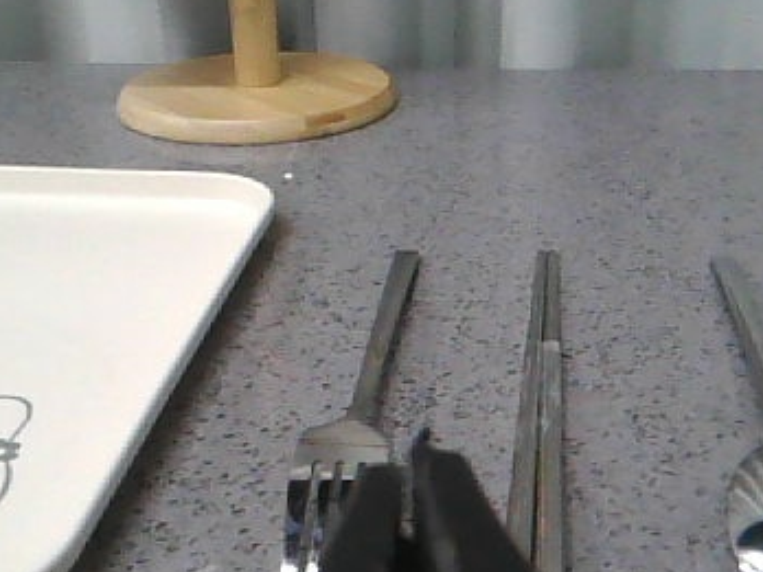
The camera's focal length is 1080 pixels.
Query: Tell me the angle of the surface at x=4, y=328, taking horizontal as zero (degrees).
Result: 1
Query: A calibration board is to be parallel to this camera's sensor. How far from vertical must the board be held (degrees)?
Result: 26
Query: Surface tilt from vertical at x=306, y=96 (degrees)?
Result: 89
